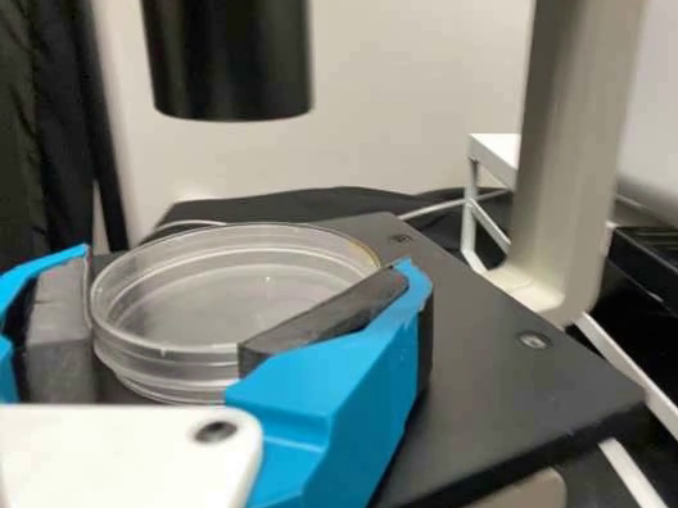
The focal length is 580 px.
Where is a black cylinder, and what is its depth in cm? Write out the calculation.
Pixel: (225, 22)
Opposite edges: (144, 22), (307, 15)
Span in pixels = √((307 − 144)² + (22 − 15)²) = 163 px
True span ≈ 3.9 cm
Depth = focal length × true span / span in pixels = 580 × 3.9 / 163 = 13.9 cm
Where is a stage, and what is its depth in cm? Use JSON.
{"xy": [515, 393], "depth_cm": 16.3}
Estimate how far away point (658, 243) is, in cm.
33.9
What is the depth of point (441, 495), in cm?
13.1
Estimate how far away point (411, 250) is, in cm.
25.6
